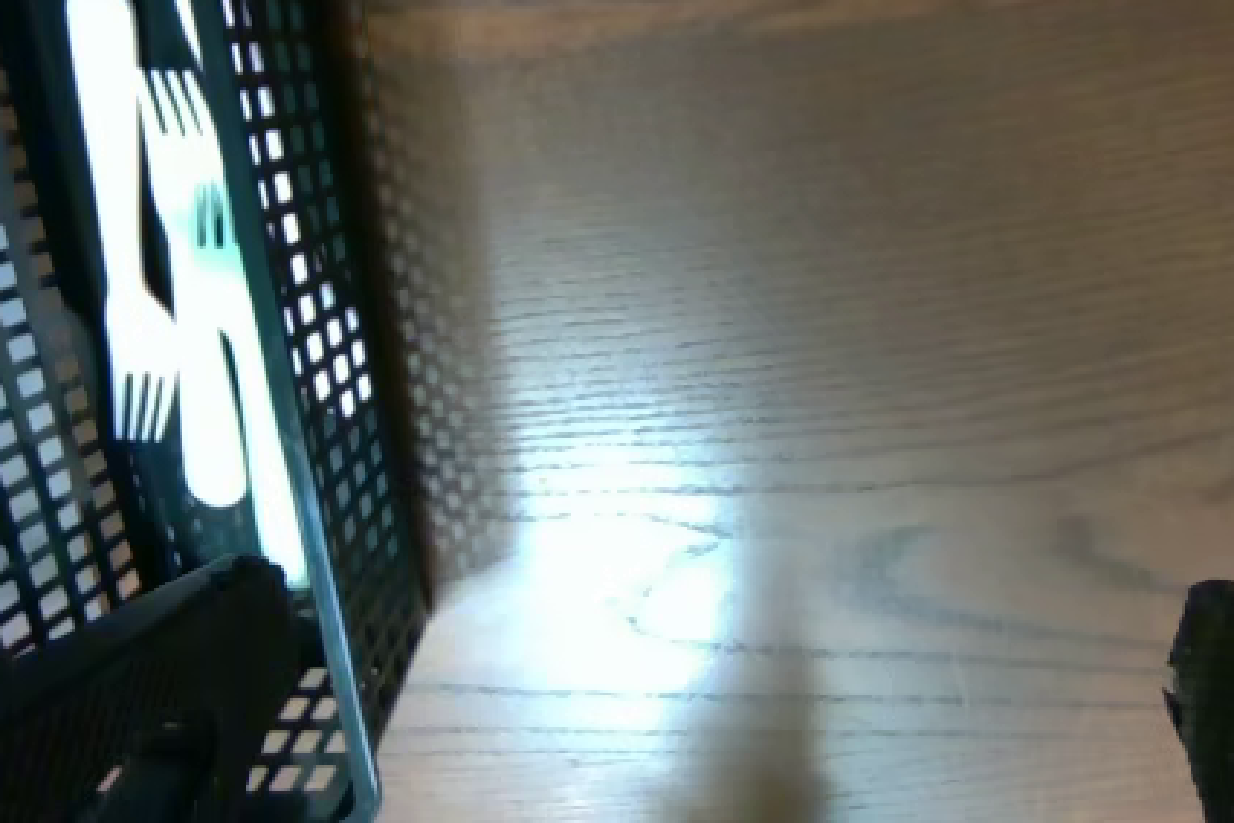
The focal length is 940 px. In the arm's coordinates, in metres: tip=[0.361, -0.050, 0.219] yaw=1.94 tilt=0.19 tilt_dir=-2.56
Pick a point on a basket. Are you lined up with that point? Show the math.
Basket: pixel (21, 520)
Spot straight below the gripper: (756, 238)
Offset right in the image ≈ -0.239 m
Offset up in the image ≈ -0.089 m
Image right, in the arm's axes = (cos(yaw), sin(yaw)) = (cos(1.94), sin(1.94)) = (-0.361, 0.933)
Image up, in the arm's axes = (-sin(yaw), cos(yaw)) = (-0.933, -0.361)
Move = offset right × image right + offset up × image up = -0.239 × (-0.361, 0.933) + (-0.089) × (-0.933, -0.361) = (0.169, -0.191) m
Goal = tip + move = (0.361, -0.050) + (0.169, -0.191) = (0.530, -0.241) m
Length of the move = √(0.169² + (-0.191)²) = 0.255 m
Lined up (within 0.02 m)? 0.255 ≥ 0.02, so no
